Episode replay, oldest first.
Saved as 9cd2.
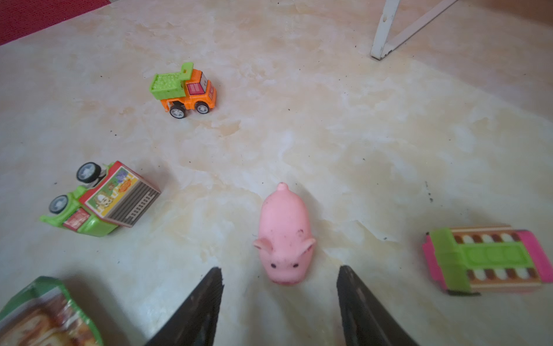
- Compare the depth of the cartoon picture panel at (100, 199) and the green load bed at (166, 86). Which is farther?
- The green load bed.
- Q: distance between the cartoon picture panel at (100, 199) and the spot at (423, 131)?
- About 234 millimeters.
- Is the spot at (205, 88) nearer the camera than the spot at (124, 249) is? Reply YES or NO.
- NO.
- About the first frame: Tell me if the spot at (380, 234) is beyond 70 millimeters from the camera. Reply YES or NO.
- YES.
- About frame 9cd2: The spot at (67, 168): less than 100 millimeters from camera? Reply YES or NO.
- NO.
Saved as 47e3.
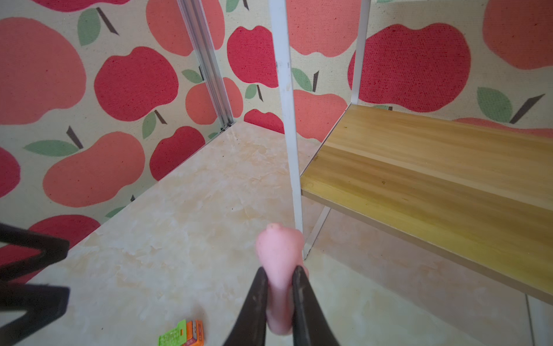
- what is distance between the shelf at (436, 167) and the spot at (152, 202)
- About 530 millimeters.
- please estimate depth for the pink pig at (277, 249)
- About 88 millimeters.
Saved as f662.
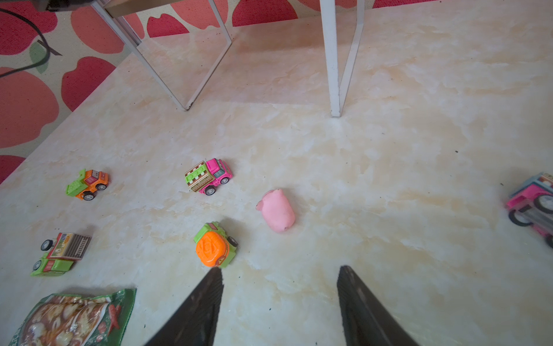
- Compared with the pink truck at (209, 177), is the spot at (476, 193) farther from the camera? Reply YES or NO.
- NO.
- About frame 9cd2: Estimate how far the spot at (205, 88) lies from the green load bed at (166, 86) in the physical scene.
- About 31 millimeters.
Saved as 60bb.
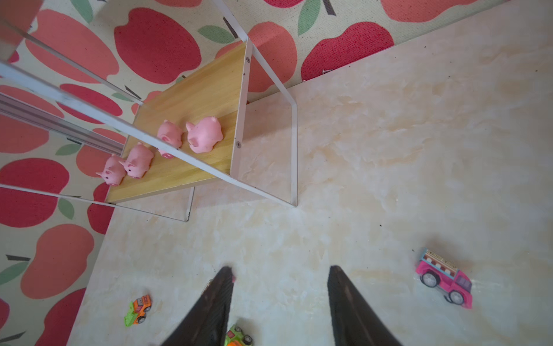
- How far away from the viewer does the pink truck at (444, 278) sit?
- About 199 millimeters.
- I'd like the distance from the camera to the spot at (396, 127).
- About 291 millimeters.
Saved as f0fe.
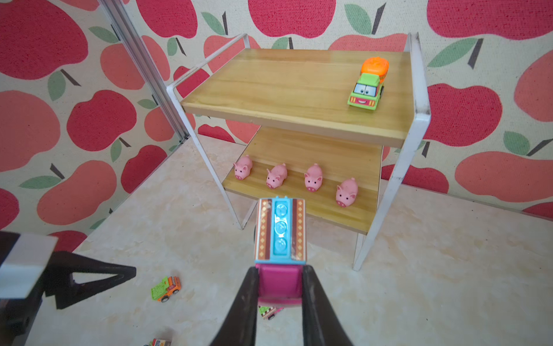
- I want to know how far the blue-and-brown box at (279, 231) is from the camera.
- About 94 millimeters.
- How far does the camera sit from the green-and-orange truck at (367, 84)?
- About 191 millimeters.
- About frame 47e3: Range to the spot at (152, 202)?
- About 461 millimeters.
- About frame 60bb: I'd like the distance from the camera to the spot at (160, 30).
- About 369 millimeters.
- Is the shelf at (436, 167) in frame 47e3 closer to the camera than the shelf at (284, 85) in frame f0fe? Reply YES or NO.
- YES.
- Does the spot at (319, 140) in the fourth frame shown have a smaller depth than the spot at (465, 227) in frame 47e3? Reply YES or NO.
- NO.
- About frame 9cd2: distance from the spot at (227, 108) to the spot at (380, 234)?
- About 159 millimeters.
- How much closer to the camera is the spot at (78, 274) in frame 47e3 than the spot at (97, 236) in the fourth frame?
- 323 millimeters.
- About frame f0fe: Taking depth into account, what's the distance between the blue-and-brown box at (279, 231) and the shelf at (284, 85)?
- About 220 millimeters.
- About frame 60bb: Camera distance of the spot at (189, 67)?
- About 436 millimeters.
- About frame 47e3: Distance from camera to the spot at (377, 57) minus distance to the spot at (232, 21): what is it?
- About -117 millimeters.
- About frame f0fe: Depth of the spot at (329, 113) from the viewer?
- About 213 millimeters.
